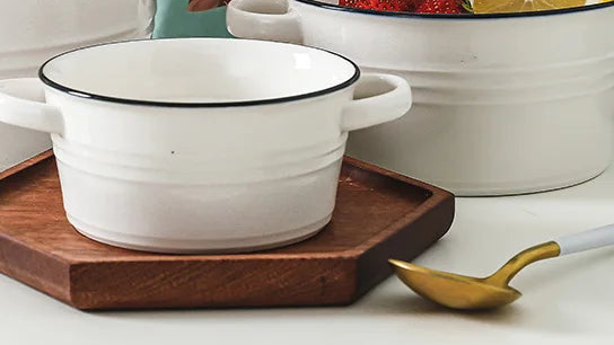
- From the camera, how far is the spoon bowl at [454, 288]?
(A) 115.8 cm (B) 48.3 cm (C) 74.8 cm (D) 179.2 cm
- (C)
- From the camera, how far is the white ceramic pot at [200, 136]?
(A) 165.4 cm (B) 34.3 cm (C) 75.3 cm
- (C)
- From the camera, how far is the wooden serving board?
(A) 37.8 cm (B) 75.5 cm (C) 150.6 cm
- (B)
